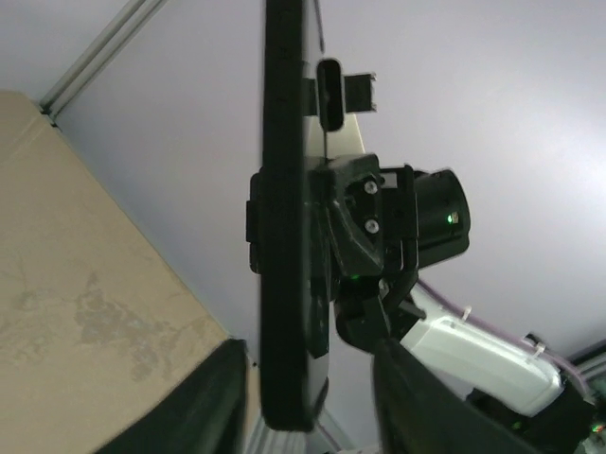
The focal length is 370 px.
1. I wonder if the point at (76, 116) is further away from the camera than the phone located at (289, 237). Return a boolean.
True
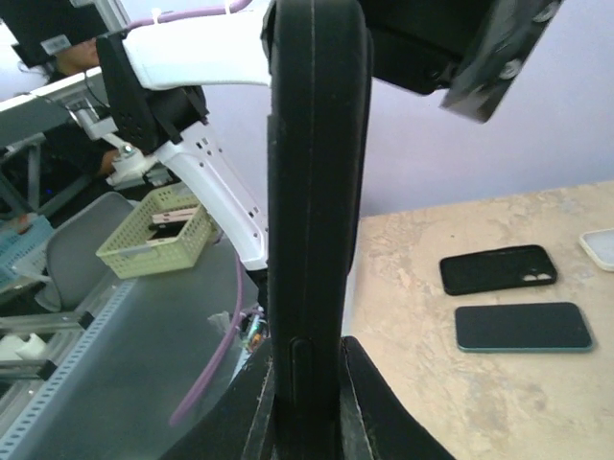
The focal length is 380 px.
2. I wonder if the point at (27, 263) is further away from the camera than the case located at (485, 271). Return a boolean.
True
